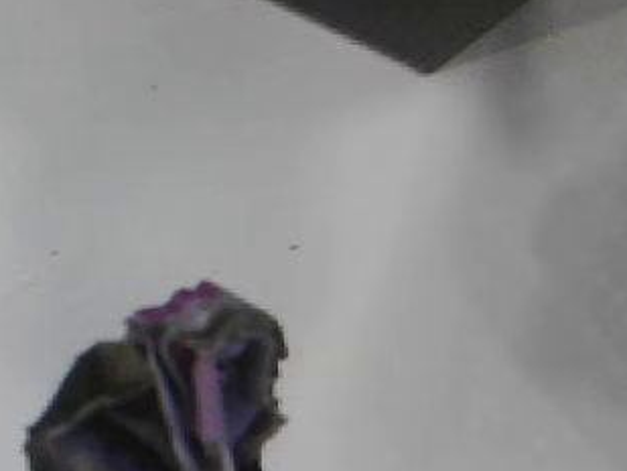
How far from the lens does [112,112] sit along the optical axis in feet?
0.72

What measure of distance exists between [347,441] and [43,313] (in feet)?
0.25

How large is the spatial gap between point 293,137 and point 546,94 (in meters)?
0.06

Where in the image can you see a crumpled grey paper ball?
[161, 437]

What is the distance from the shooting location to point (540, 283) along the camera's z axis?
230mm

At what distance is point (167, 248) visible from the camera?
0.22 meters

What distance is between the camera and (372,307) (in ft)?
0.74

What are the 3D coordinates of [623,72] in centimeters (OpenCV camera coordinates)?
(6.7, -3.5, 23.0)

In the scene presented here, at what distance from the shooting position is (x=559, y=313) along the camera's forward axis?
0.23 metres

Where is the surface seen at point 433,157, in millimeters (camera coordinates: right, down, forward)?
(26, -17, 227)

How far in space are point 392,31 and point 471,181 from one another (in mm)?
42

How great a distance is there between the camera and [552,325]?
0.756ft

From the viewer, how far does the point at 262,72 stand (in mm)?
222

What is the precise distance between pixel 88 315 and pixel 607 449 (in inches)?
4.74

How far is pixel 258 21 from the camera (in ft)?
0.73
